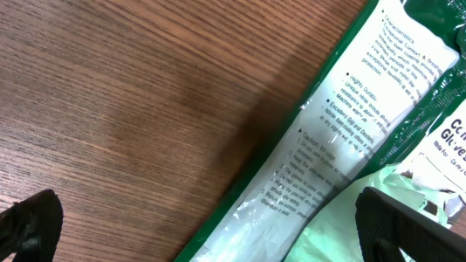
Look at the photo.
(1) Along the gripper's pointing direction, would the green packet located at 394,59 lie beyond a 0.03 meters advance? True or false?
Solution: true
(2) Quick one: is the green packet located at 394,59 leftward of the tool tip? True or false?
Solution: false
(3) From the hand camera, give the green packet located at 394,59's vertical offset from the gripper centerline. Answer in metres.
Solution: up by 0.031 meters
